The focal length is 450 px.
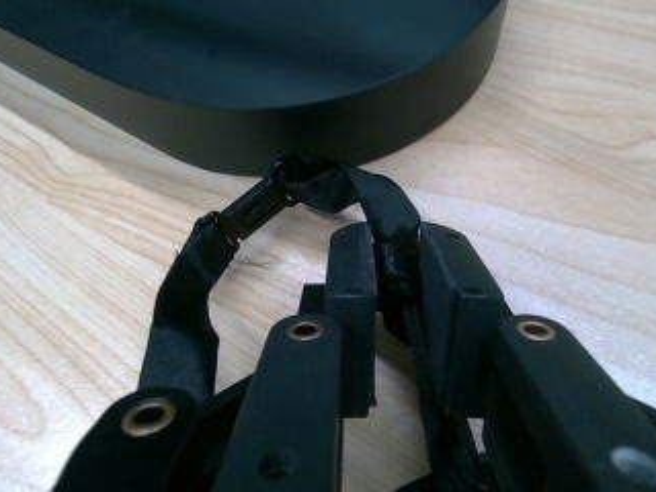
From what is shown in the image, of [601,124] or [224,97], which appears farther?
[224,97]

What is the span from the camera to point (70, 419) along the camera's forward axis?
11.3cm

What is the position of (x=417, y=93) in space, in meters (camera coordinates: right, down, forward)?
(0.025, -0.042, 0.120)

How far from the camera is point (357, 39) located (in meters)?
0.165

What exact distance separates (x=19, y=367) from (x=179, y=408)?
86mm

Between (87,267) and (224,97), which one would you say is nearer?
(87,267)

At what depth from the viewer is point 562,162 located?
0.427 ft

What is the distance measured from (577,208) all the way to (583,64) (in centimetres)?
6.0

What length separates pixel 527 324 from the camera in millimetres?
69

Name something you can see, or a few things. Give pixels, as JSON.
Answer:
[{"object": "strap", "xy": [179, 316]}]

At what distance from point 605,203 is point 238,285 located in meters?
0.107

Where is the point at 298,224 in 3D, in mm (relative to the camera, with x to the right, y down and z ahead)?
(-8, -6, 130)

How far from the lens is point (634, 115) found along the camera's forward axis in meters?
0.135

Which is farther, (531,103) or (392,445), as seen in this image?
(531,103)

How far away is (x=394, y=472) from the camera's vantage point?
0.098 m

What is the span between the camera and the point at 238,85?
16.1cm

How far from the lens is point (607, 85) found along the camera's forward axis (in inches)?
5.61

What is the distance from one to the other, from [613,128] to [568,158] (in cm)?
2.0
